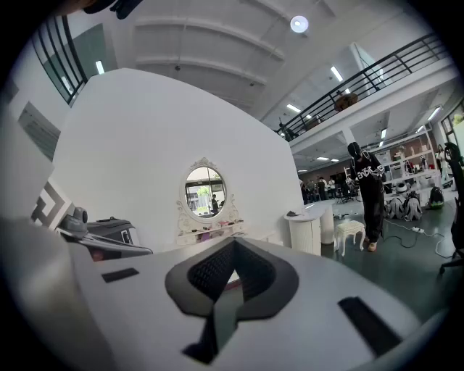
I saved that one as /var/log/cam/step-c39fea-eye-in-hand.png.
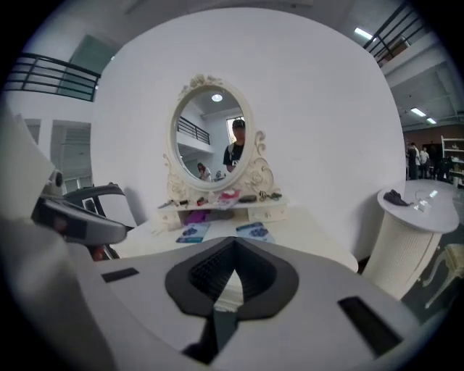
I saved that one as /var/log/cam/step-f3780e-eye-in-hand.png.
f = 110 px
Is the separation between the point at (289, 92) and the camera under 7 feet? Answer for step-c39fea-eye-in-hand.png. No.
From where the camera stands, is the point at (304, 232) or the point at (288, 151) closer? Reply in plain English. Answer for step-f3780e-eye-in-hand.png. The point at (304, 232).
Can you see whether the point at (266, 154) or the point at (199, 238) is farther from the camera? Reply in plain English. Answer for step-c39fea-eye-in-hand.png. The point at (266, 154) lies farther out.
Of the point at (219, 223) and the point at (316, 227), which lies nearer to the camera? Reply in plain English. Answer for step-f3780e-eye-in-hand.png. The point at (316, 227), by the look of it.
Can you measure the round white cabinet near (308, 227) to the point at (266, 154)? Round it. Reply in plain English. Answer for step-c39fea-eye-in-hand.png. I get 4 feet.
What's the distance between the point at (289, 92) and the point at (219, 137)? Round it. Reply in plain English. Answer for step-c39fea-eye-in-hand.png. Just about 15 feet.
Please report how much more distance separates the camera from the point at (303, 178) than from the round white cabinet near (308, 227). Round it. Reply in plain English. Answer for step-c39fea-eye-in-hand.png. Approximately 18 feet.
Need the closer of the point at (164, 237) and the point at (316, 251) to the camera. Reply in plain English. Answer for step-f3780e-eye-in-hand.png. I'd say the point at (316, 251).
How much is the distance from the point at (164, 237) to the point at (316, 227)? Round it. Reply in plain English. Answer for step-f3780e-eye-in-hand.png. Estimated: 2 feet.
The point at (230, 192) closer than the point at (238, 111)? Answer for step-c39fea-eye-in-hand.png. Yes.
